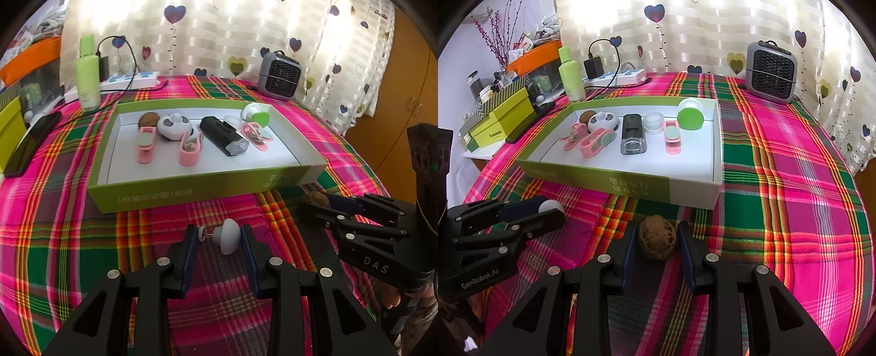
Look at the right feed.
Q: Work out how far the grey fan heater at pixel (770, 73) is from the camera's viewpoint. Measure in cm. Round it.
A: 23 cm
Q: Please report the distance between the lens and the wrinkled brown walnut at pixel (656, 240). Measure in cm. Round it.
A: 10 cm
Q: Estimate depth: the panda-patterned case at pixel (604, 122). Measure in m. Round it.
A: 0.22 m
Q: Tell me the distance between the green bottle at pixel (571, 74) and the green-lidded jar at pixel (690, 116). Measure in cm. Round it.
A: 31 cm
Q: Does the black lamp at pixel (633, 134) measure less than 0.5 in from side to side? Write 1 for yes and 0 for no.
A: 0
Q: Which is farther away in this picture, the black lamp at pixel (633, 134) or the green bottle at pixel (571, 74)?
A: the green bottle
